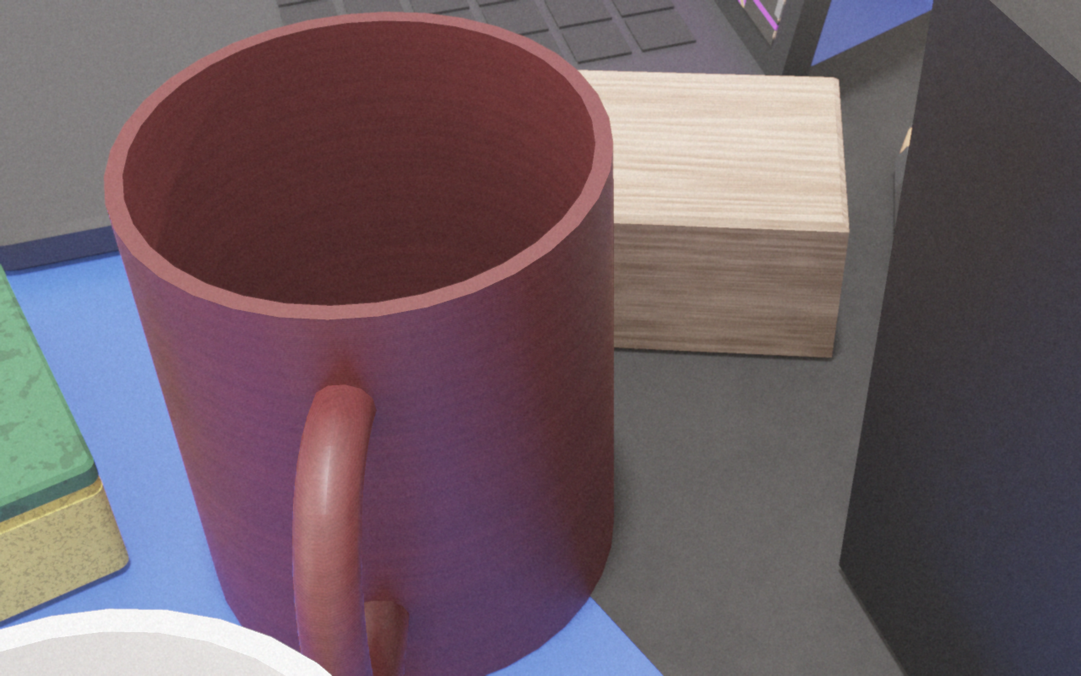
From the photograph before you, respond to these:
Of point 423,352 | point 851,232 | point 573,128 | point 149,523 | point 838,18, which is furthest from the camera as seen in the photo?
point 838,18

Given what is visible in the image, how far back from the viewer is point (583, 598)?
0.973 ft

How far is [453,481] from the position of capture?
0.808 ft

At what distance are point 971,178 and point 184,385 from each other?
128 millimetres

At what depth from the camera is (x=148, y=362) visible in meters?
0.353

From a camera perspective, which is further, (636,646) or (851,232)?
(851,232)

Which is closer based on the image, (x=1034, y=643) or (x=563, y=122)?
(x=1034, y=643)

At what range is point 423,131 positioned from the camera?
29.3 centimetres

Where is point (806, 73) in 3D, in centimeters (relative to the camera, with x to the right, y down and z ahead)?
(7.2, -7.1, 40.2)

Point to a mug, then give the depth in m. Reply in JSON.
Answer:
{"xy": [431, 378], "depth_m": 0.229}

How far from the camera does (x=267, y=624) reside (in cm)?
28.4

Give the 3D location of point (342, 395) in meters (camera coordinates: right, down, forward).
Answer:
(-0.030, 0.009, 0.224)

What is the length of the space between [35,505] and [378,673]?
3.12 inches

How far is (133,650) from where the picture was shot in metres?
0.168

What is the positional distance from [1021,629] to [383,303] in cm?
11.2

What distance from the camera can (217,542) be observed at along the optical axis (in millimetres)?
278

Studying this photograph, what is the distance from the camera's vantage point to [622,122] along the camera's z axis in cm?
34.7

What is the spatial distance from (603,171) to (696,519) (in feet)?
0.326
